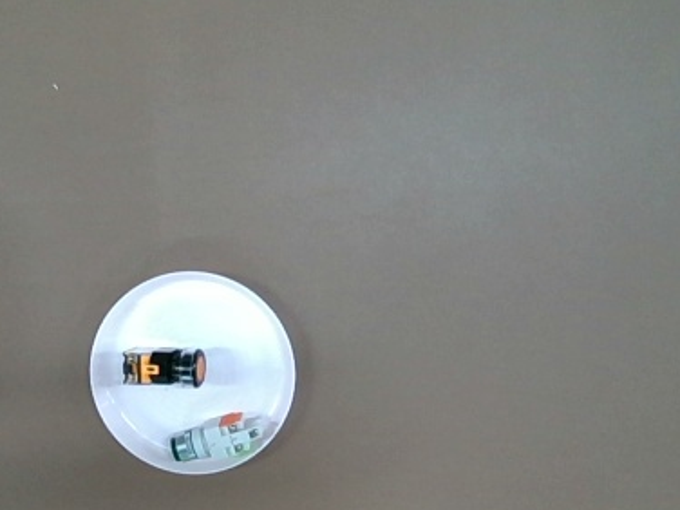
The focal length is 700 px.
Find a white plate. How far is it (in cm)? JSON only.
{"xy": [181, 310], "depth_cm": 63.0}
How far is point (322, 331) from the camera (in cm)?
63.1
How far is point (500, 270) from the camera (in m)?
0.617
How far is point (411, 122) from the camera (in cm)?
60.3
